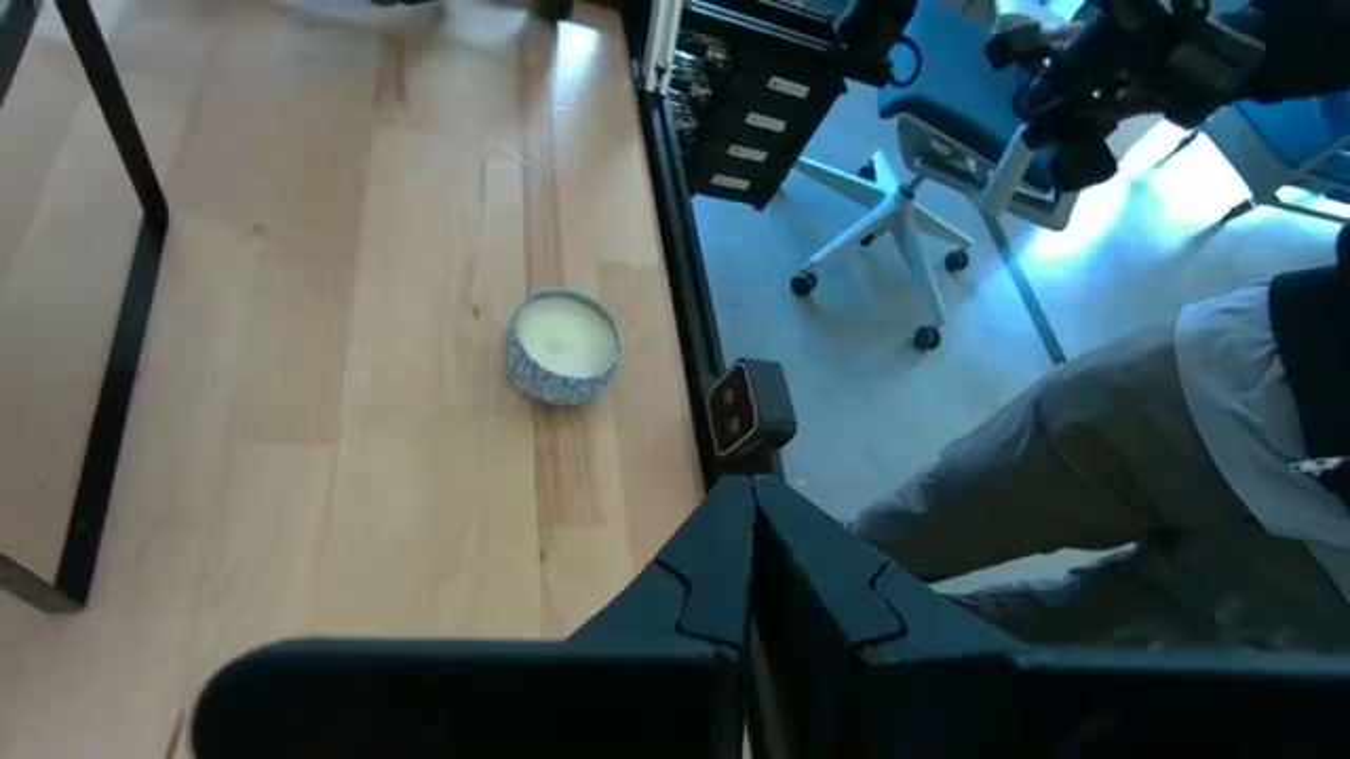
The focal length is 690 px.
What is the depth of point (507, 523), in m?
0.334
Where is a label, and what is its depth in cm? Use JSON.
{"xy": [781, 85], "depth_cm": 68.9}
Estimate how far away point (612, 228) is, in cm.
46.7
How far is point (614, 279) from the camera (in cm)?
44.4
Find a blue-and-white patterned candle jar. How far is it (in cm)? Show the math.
Position in the image: (564, 346)
Edge pixels: (536, 399), (588, 295)
Size in pixels = √((588 − 536)² + (399 − 295)²) = 116 px
Real size ≈ 6.6 cm
Depth = focal length × real size / size in pixels = 690 × 6.6 / 116 = 39.3 cm
